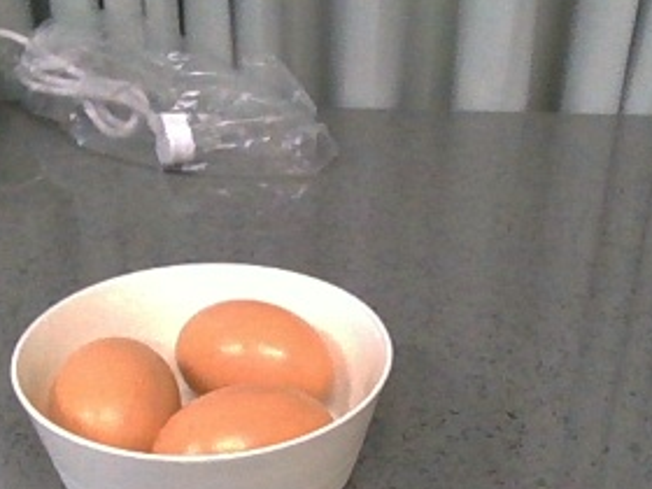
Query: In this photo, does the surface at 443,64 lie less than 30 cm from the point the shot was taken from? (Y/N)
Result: N
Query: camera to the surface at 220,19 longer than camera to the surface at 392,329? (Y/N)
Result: Y
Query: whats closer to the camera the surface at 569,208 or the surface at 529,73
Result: surface at 569,208
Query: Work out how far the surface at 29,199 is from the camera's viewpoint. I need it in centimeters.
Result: 53.8
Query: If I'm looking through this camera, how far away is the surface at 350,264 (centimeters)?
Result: 46.5
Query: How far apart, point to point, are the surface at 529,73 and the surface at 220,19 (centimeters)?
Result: 23.7
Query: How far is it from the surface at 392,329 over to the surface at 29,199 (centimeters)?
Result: 24.9
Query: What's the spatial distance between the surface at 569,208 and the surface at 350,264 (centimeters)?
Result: 15.1
